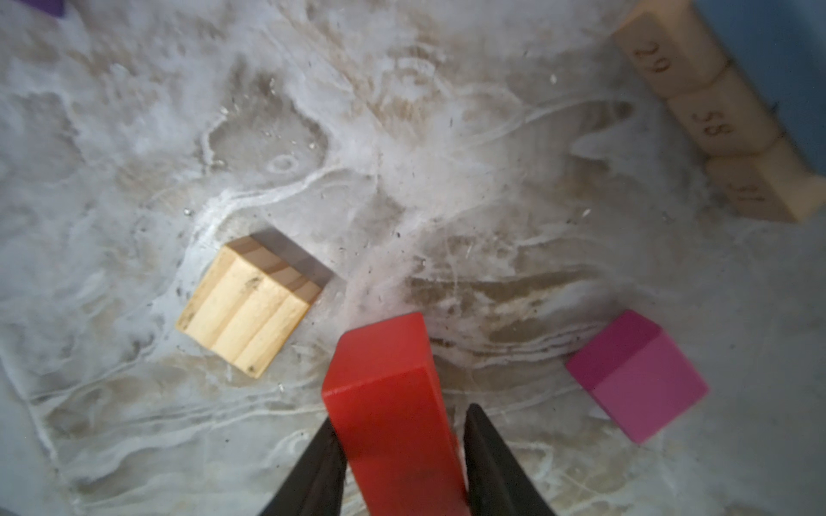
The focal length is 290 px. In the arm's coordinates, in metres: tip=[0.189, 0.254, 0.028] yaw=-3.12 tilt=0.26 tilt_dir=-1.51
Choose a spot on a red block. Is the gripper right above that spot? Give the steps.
Red block: pixel (388, 402)
Where the gripper would land: (403, 421)
Gap right in the picture: about -0.004 m
Gap up in the picture: about 0.017 m
Picture right, in the arm's axes = (cos(yaw), sin(yaw)) = (cos(-3.12), sin(-3.12)) = (-1.000, -0.022)
Picture up, in the arm's axes = (-sin(yaw), cos(yaw)) = (0.022, -1.000)
Move = gap right * picture right + gap up * picture up = -0.004 * (-1.000, -0.022) + 0.017 * (0.022, -1.000) = (0.004, -0.017) m
Target = tip + move = (0.189, 0.254) + (0.004, -0.017) = (0.193, 0.237) m
Distance to move = sqrt(0.004^2 + (-0.017)^2) = 0.017 m
Lined up (within 0.02 m)? 0.017 < 0.02, so yes
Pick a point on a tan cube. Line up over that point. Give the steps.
Tan cube: pixel (250, 308)
Where the gripper would land: (403, 421)
Gap right in the picture: about -0.045 m
Gap up in the picture: about 0.037 m
Picture right, in the arm's axes = (cos(yaw), sin(yaw)) = (cos(-3.12), sin(-3.12)) = (-1.000, -0.022)
Picture up, in the arm's axes = (-sin(yaw), cos(yaw)) = (0.022, -1.000)
Move = gap right * picture right + gap up * picture up = -0.045 * (-1.000, -0.022) + 0.037 * (0.022, -1.000) = (0.046, -0.036) m
Target = tip + move = (0.189, 0.254) + (0.046, -0.036) = (0.235, 0.218) m
Distance to move = sqrt(0.046^2 + (-0.036)^2) = 0.058 m
Lined up already (within 0.02 m)? 0.058 >= 0.02, so no
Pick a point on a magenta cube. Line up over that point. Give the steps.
Magenta cube: pixel (639, 375)
Where the gripper would land: (403, 421)
Gap right in the picture: about 0.075 m
Gap up in the picture: about 0.014 m
Picture right, in the arm's axes = (cos(yaw), sin(yaw)) = (cos(-3.12), sin(-3.12)) = (-1.000, -0.022)
Picture up, in the arm's axes = (-sin(yaw), cos(yaw)) = (0.022, -1.000)
Move = gap right * picture right + gap up * picture up = 0.075 * (-1.000, -0.022) + 0.014 * (0.022, -1.000) = (-0.075, -0.016) m
Target = tip + move = (0.189, 0.254) + (-0.075, -0.016) = (0.114, 0.238) m
Distance to move = sqrt((-0.075)^2 + (-0.016)^2) = 0.077 m
Lined up already (within 0.02 m)? 0.077 >= 0.02, so no
